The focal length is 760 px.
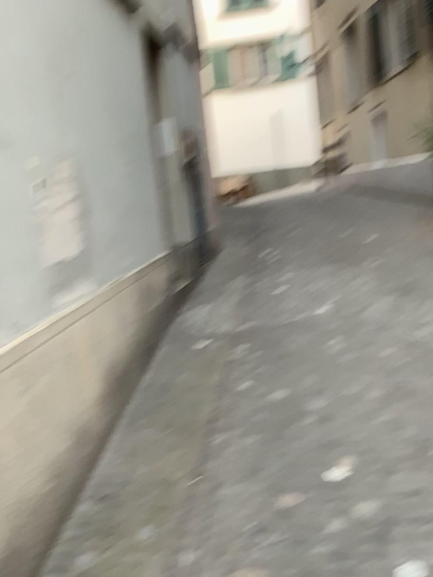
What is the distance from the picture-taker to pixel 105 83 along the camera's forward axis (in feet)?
14.1

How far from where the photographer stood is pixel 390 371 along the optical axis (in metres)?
4.26

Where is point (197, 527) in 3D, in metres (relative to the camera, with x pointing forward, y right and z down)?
(2.79, -0.07, 0.88)

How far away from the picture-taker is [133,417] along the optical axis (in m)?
3.90

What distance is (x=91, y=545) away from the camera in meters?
2.71

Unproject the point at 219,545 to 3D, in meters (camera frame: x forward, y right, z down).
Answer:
(2.65, 0.01, 0.90)

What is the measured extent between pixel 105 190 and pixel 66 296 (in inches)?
40.6

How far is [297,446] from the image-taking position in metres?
3.42

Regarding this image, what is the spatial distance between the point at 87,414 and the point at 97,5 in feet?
7.77

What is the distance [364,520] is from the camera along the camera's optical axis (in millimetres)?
2713

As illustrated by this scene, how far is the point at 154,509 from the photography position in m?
2.95

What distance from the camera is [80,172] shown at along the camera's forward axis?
11.8ft

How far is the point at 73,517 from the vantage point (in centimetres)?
288

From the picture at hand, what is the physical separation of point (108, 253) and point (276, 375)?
1.20 meters

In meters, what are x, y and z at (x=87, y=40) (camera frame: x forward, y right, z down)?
(3.95, -0.67, -1.28)
